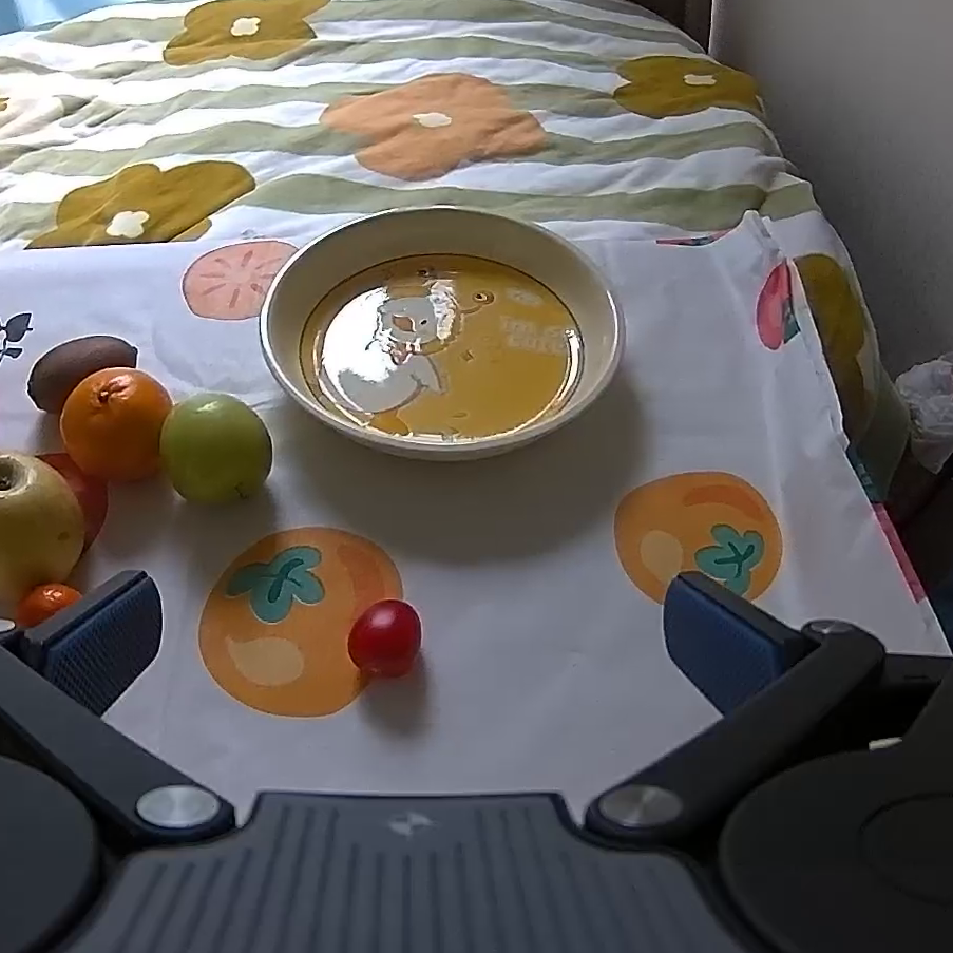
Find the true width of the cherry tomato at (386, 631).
approximately 0.030 metres

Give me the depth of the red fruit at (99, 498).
approximately 0.389 metres

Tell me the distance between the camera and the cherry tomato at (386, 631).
approximately 0.318 metres

